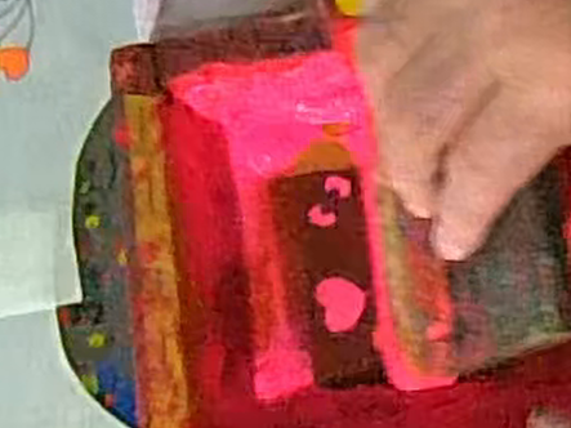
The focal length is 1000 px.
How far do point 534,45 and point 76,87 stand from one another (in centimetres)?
23.2

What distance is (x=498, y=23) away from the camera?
0.29 metres

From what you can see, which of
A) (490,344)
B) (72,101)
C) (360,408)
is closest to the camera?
(490,344)

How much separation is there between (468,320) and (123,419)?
151mm

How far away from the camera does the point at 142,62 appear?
1.358ft

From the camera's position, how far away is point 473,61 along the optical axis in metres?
0.30

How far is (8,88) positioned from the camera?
18.10 inches

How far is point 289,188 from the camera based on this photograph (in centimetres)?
42.4

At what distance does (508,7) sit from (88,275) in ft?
0.72

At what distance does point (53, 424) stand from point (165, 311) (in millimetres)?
75

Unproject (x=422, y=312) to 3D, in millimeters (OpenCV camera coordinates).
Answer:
(50, 36, 365)

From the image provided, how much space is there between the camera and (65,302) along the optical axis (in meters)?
0.43

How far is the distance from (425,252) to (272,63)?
10.4 centimetres

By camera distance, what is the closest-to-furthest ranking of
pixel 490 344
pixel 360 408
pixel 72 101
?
pixel 490 344
pixel 360 408
pixel 72 101

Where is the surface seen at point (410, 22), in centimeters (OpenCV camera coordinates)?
(3.9, -6.0, 31.5)

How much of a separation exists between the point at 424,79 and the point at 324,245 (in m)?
0.12

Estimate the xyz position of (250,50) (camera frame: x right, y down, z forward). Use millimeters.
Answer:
(-13, -66, 415)

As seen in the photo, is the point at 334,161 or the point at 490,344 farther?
the point at 334,161

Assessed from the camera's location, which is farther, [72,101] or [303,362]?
[72,101]

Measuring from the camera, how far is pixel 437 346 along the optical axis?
357mm

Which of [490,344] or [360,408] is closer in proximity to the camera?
[490,344]

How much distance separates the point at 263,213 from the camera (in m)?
0.42

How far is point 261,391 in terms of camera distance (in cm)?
40.2
